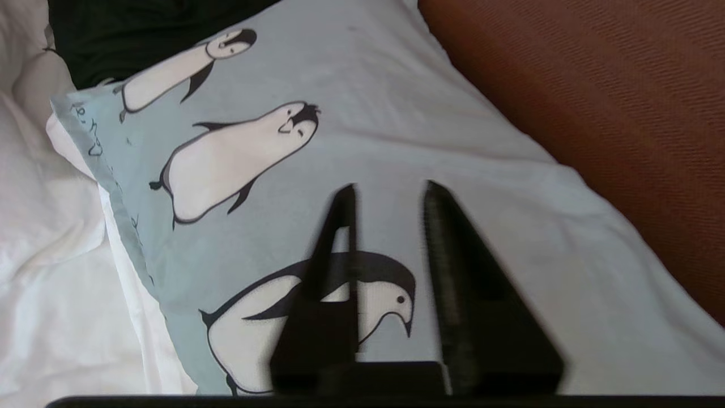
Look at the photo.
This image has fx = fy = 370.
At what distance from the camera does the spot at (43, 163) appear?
47.0 centimeters
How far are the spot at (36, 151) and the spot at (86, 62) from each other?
15.6 centimeters
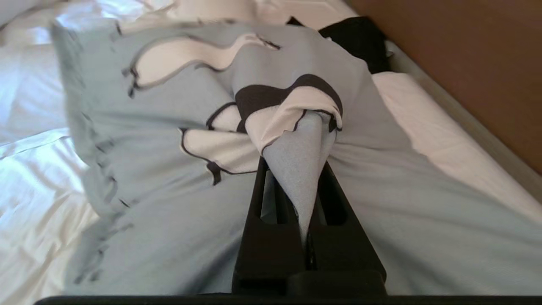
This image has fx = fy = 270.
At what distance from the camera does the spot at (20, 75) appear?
81.9 centimeters
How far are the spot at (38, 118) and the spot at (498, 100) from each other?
136.0 centimeters
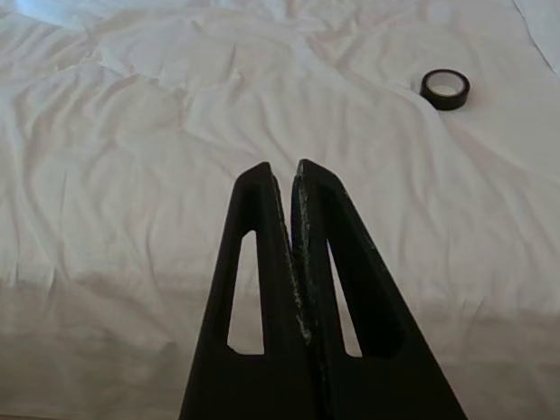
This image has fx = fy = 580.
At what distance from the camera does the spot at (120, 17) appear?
82.6 centimeters
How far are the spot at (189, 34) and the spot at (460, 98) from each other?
36.6 centimeters
